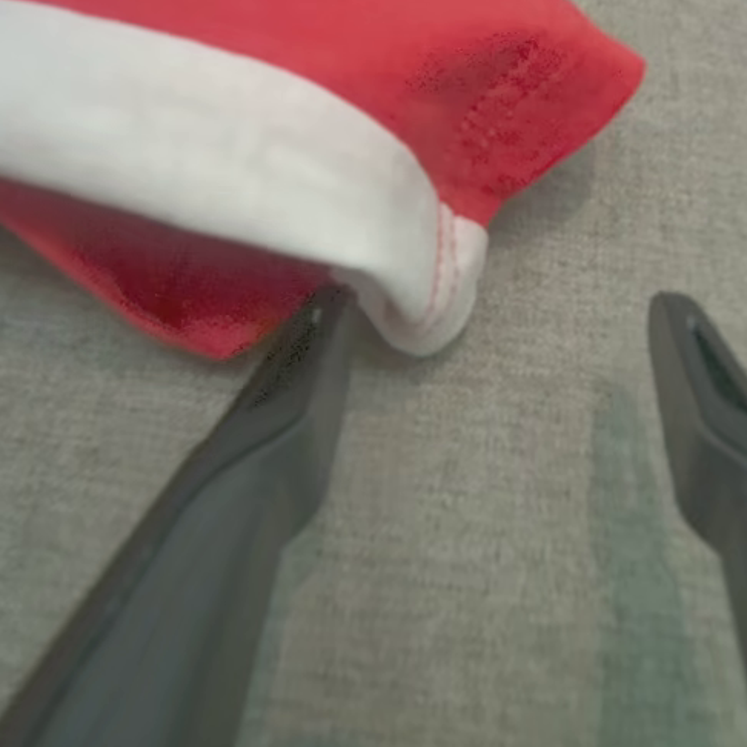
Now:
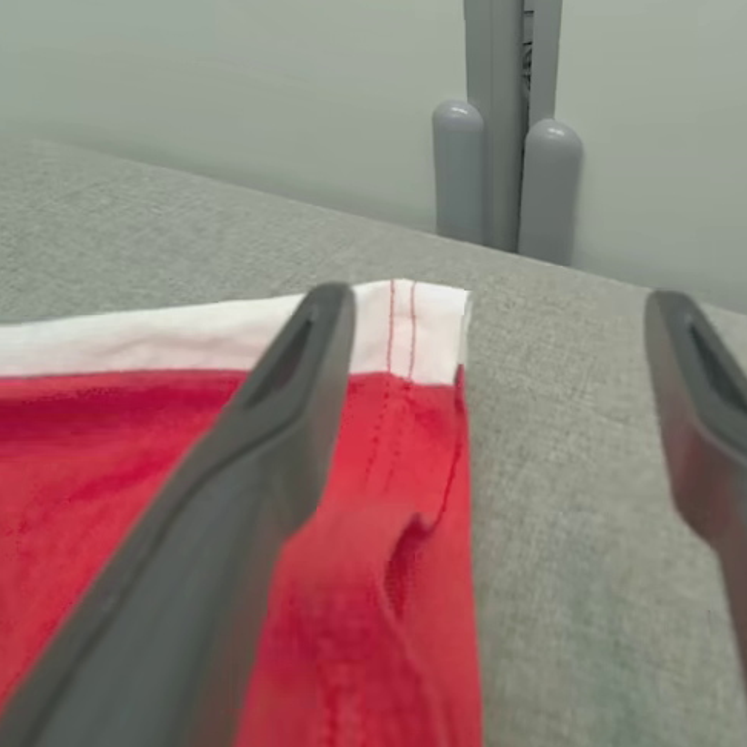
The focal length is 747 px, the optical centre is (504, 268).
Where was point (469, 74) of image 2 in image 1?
out of view
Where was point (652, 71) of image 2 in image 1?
out of view
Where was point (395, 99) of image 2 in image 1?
out of view
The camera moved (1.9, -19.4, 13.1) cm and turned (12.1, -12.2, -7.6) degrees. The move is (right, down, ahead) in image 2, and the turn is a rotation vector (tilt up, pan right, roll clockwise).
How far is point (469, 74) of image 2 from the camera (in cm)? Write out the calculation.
Same point in image 1: out of view, so can't triangulate
Depth ≈ 49.4 cm
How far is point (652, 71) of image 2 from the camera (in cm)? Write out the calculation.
Same point in image 1: out of view, so can't triangulate
Depth ≈ 44.3 cm
